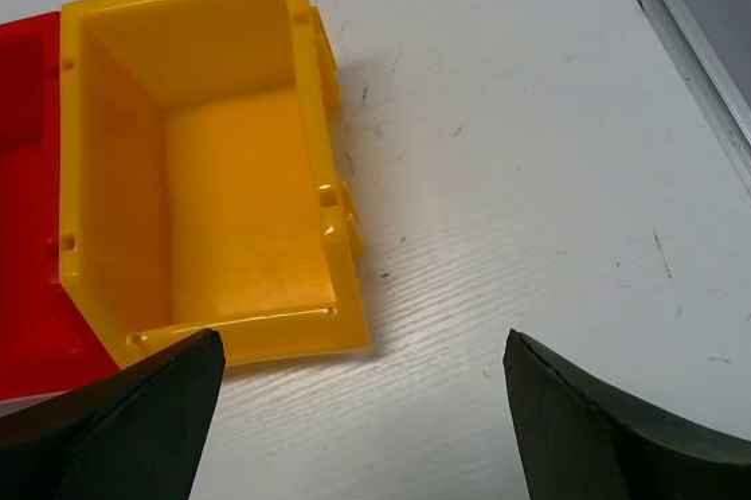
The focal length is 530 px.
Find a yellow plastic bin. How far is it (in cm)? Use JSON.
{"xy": [206, 211], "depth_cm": 30.3}
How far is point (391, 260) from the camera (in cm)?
28.5
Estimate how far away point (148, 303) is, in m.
0.274
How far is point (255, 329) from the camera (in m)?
0.238
